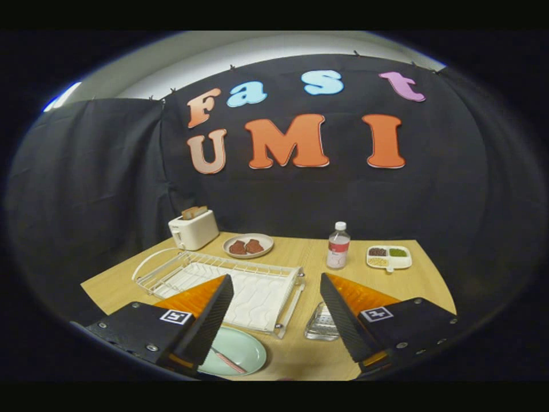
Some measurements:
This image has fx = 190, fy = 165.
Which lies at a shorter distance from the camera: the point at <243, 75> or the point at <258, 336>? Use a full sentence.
The nearer to the camera, of the point at <243, 75> and the point at <258, 336>, is the point at <258, 336>.

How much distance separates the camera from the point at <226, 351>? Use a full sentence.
From the viewpoint of this photo, the point at <226, 351> is 252 mm away.

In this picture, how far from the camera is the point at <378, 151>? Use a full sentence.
The point at <378, 151> has a depth from the camera of 601 mm.

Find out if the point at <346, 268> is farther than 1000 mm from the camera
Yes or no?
No

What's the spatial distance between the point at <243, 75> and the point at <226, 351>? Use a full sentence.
distance from the point at <243, 75> to the point at <226, 351> is roughly 1099 mm

